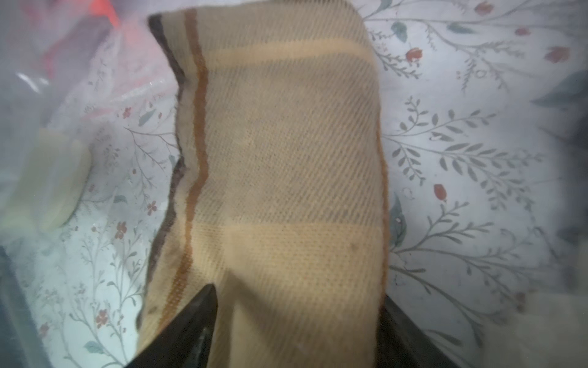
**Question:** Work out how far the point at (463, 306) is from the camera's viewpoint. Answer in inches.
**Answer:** roughly 4.4 inches

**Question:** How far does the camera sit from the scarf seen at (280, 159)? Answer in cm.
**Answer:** roughly 9.7 centimeters

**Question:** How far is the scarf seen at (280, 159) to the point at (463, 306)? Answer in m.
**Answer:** roughly 0.122 meters

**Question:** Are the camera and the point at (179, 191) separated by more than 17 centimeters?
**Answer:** nope

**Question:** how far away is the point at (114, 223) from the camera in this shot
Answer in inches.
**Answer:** roughly 9.3 inches

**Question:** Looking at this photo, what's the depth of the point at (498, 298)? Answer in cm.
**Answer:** roughly 10.6 centimeters

